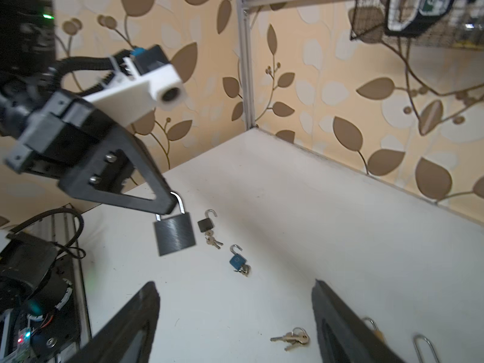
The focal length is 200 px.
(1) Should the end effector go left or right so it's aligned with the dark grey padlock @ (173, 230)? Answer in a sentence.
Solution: In this image, the dark grey padlock @ (173, 230) sits on the gripper's left.
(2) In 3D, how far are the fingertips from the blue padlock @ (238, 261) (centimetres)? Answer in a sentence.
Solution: Measured at the fingertips, my distance to the blue padlock @ (238, 261) is 34.0 centimetres.
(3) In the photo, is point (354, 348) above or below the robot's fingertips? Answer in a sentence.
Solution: In the photo, point (354, 348) is below the robot's fingertips.
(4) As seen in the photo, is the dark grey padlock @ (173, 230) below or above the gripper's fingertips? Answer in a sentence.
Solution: In the photo, the dark grey padlock @ (173, 230) is above the gripper's fingertips.
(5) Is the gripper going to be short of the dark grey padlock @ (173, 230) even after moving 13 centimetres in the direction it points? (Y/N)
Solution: N
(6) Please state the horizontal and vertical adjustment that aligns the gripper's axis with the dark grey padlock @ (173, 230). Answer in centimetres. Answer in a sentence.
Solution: To line the gripper up with the dark grey padlock @ (173, 230) in its own frame, it should move 5.1 centimetres to the left and 2.8 centimetres down.
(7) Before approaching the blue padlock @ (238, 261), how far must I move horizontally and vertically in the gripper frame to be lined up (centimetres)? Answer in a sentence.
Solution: Aligning the claw with the blue padlock @ (238, 261) in the gripper's frame takes 0.7 centimetres to the right and 24.5 centimetres down.
